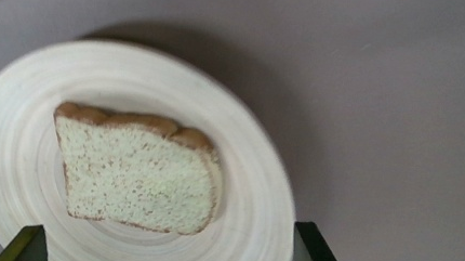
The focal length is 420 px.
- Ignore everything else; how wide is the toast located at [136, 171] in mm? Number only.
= 136
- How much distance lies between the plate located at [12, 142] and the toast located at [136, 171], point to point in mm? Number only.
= 116
